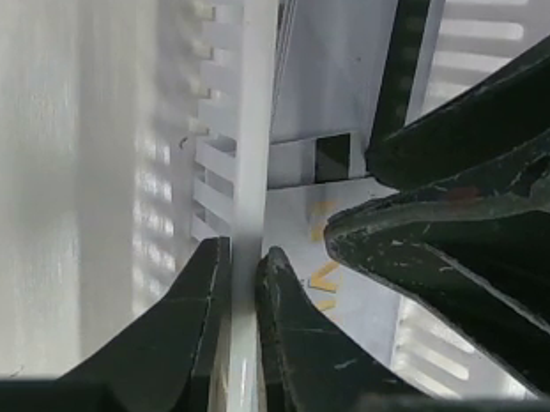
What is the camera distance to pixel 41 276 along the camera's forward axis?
16.4 centimetres

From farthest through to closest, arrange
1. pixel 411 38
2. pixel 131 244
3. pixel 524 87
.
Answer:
1. pixel 411 38
2. pixel 131 244
3. pixel 524 87

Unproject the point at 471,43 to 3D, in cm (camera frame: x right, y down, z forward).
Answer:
(5.7, -4.8, 20.3)

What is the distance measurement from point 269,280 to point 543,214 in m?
0.053

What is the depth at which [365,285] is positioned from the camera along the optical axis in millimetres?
220

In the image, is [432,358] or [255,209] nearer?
[255,209]

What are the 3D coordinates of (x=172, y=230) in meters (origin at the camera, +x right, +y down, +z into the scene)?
(-0.027, 0.006, 0.179)

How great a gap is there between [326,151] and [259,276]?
3.14 inches

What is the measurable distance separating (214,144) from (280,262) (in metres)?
0.034

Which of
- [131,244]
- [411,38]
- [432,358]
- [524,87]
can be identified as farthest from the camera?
[432,358]

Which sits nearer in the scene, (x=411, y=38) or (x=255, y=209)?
(x=255, y=209)

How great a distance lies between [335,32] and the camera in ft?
0.613

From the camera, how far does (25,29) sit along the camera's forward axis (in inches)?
5.77

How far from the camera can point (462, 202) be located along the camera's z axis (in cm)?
13.6

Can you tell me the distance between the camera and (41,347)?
0.169 metres

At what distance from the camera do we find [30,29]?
0.483 ft

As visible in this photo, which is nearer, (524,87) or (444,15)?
(524,87)

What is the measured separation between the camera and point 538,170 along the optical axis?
0.393 ft

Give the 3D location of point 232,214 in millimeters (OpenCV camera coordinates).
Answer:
(-9, 2, 138)

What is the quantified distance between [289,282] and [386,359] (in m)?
0.127

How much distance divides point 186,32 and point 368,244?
0.068m

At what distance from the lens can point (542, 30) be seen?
0.620 feet

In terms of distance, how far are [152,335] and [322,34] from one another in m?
0.115
